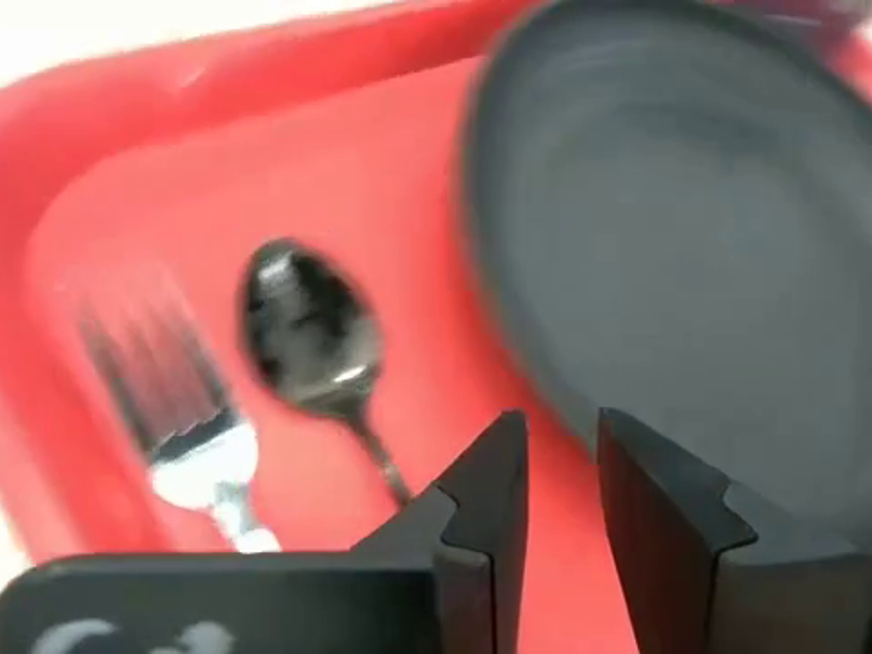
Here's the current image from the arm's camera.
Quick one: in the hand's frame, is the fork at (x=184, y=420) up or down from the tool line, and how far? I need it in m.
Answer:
Down: 0.02 m
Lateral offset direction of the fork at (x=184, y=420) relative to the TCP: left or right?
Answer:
Left
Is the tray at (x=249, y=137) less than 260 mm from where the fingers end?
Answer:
Yes
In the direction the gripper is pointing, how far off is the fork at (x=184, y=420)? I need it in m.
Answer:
0.04 m
